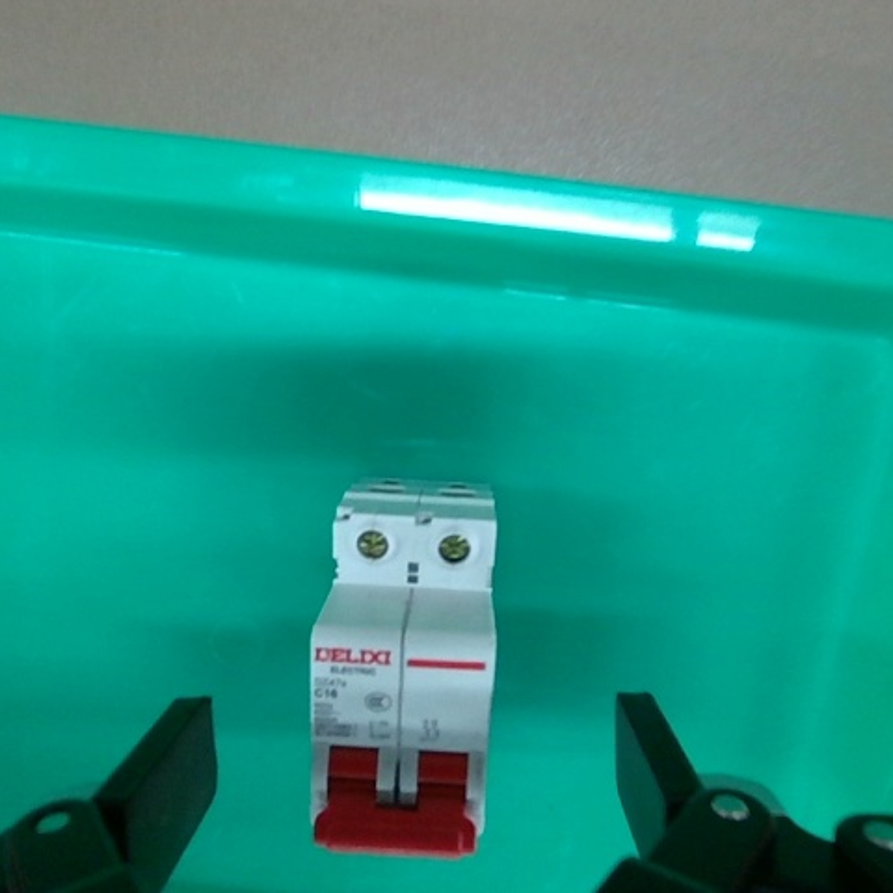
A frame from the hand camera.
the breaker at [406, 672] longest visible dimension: 8 centimetres
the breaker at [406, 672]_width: 4 centimetres
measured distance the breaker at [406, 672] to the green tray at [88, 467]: 11 centimetres
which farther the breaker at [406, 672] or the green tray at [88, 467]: the green tray
